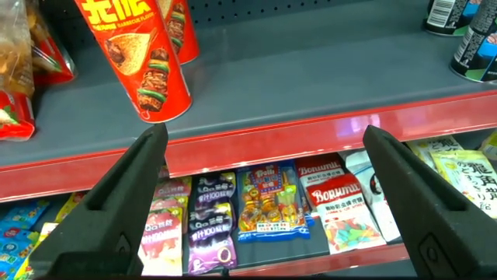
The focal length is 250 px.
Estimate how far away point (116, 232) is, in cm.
7.4
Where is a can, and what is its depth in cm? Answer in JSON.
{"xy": [125, 22], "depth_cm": 20.6}
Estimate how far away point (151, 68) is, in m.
0.23
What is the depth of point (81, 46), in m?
0.45
